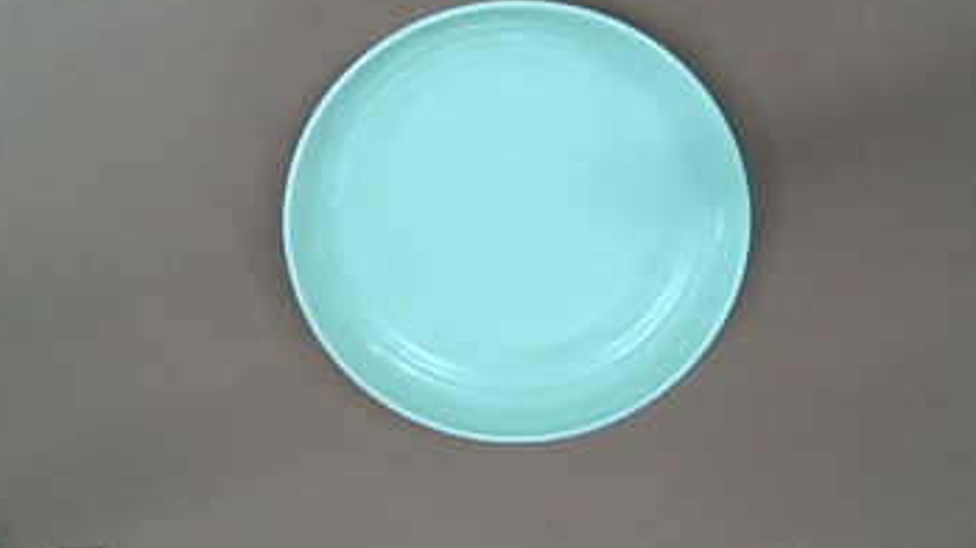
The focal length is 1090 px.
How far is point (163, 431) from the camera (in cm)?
51.6
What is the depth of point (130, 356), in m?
0.50
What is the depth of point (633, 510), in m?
0.53
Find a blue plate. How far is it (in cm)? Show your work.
Pixel: (515, 205)
Edges: (283, 220), (748, 220)
Apparent span = 748 − 283 = 465 px
True span ≈ 19.8 cm
Depth = focal length × true span / apparent span = 1090 × 19.8 / 465 = 46.4 cm
